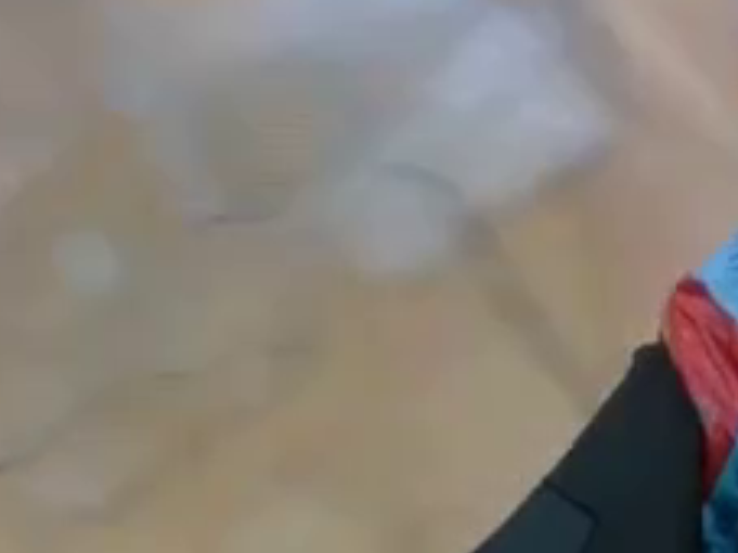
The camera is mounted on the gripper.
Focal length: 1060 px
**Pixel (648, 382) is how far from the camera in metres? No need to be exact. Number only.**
0.09

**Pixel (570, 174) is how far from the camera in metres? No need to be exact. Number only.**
0.43

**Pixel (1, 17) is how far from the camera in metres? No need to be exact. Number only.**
0.66

